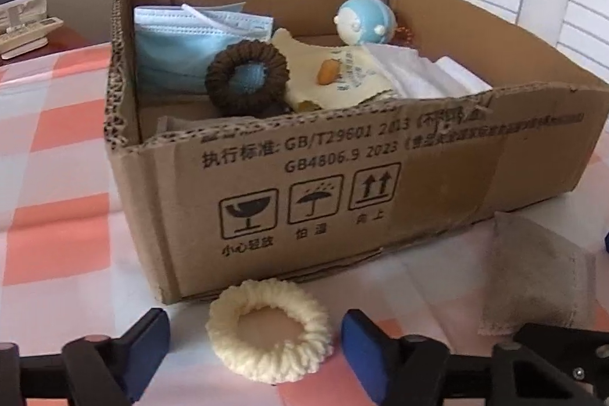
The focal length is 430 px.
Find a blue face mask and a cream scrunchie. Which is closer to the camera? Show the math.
Blue face mask: pixel (178, 41), depth: about 23.4 cm
Cream scrunchie: pixel (288, 361), depth: about 14.6 cm
Compare the depths: 14.6 < 23.4
Closer: cream scrunchie
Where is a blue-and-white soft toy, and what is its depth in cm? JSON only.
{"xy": [365, 20], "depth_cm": 30.7}
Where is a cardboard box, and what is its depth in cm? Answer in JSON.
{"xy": [294, 195], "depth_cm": 14.7}
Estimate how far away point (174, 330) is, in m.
0.16
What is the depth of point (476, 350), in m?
0.15
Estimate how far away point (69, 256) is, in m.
0.19
